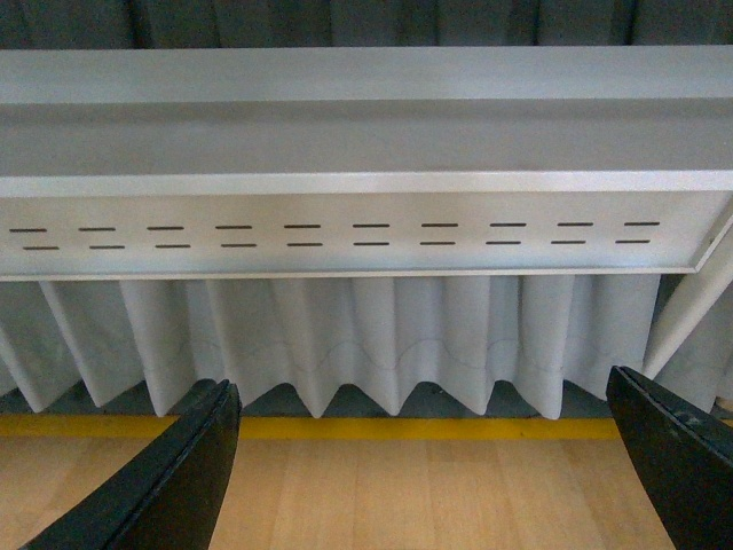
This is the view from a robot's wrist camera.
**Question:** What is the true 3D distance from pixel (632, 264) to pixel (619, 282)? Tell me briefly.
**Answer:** It comes to 3.2in.

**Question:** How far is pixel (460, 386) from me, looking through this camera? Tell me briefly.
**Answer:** I'd estimate 27.7in.

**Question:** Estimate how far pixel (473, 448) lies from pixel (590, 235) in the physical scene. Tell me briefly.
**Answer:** The distance is about 16.0in.

